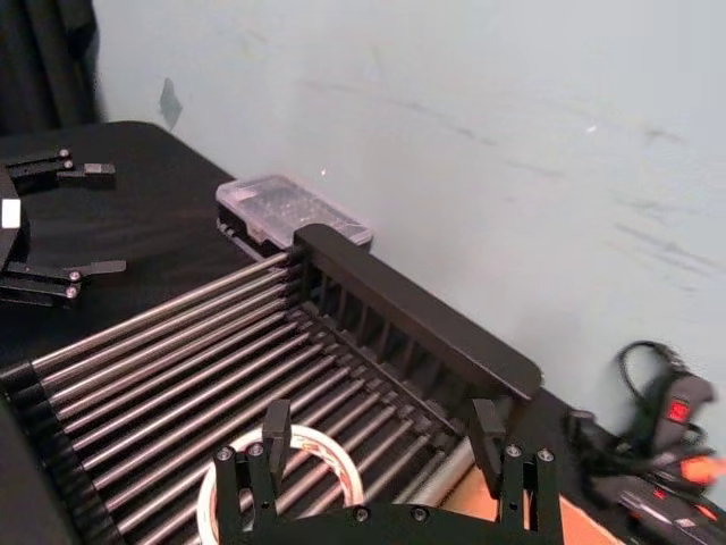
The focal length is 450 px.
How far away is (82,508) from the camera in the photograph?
0.25m

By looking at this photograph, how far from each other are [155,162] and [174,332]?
1.297 feet

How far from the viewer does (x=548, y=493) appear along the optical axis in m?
0.14

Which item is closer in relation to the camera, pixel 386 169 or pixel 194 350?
pixel 194 350

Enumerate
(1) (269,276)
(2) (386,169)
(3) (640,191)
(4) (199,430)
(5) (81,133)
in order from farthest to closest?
(5) (81,133) → (2) (386,169) → (1) (269,276) → (4) (199,430) → (3) (640,191)

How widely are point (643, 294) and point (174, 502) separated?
1.070ft

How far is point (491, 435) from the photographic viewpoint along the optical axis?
0.538 ft

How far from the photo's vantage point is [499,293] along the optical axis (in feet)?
1.24

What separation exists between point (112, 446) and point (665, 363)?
367 mm

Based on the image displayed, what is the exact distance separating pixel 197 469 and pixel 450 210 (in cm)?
27.4

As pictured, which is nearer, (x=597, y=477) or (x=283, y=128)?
(x=597, y=477)

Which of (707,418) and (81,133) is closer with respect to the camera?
(707,418)

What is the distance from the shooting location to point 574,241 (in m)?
0.32

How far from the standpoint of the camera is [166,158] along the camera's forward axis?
2.086ft

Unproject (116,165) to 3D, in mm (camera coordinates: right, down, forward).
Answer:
(-338, -154, 600)

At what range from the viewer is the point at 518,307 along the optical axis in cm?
37.1

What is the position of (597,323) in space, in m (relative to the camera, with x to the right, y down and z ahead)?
(0.170, 0.032, 0.327)

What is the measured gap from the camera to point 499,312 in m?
0.39

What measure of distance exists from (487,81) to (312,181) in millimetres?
237

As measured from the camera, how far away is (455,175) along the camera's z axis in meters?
0.37

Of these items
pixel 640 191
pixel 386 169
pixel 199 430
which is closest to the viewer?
pixel 640 191

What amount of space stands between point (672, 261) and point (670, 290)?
1.9cm

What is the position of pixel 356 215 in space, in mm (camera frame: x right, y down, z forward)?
(-10, -68, 472)
